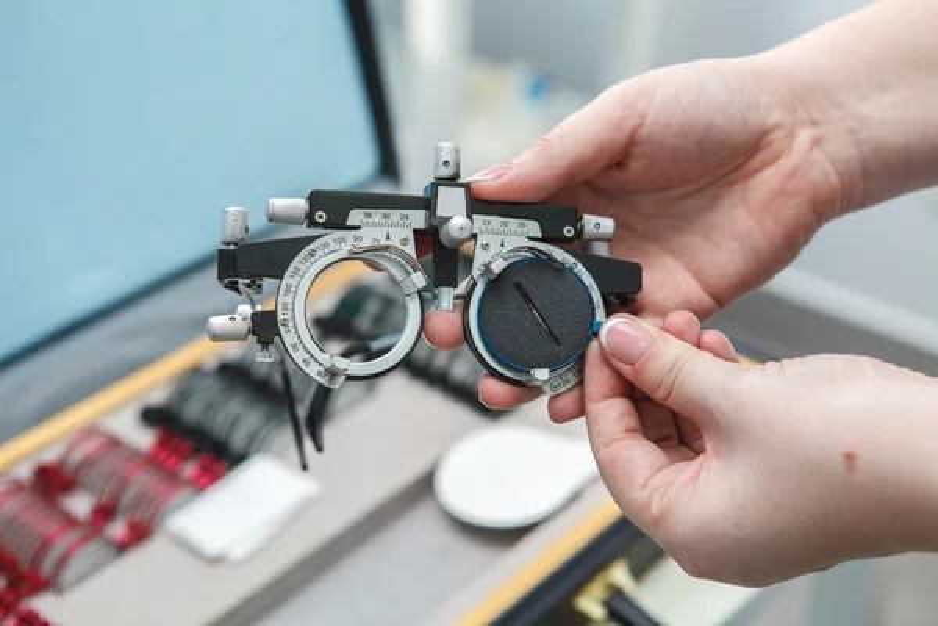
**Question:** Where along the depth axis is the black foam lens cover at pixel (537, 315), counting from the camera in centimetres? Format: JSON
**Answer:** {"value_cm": 44.1}

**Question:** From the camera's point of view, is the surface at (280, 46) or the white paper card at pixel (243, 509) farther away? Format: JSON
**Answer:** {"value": "surface at (280, 46)"}

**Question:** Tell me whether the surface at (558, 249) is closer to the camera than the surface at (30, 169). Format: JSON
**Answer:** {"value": true}

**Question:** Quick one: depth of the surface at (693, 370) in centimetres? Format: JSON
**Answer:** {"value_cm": 42.0}

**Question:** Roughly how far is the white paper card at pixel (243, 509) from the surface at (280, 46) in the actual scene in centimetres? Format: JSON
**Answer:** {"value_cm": 22.1}

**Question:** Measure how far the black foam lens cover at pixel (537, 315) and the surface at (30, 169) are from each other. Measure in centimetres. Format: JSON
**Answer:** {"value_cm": 24.7}

